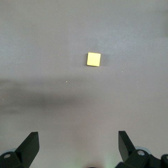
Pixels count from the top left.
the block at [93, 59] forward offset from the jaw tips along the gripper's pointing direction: 15 in.
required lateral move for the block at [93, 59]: Right.
